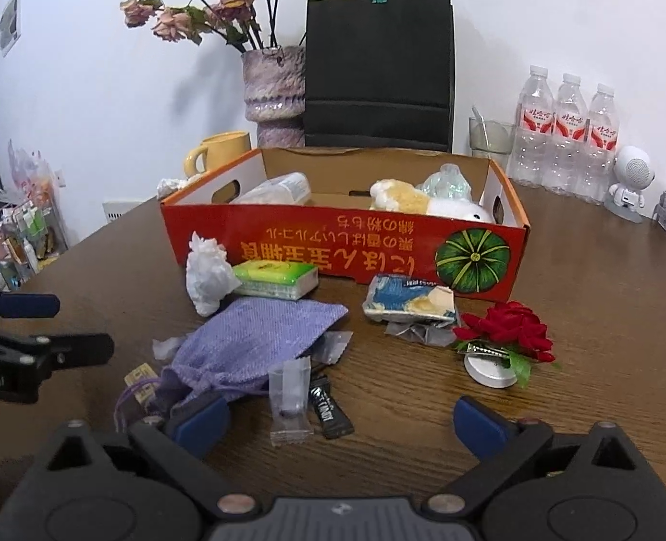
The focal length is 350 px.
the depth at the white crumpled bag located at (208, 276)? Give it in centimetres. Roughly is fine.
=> 26
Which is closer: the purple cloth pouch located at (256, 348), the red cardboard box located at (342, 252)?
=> purple cloth pouch
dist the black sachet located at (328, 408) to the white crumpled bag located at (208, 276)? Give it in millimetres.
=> 133
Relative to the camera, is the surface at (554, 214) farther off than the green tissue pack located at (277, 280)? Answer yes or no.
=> yes
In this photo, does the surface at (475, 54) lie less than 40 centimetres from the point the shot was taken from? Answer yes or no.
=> no
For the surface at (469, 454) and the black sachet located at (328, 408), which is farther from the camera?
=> black sachet located at (328, 408)
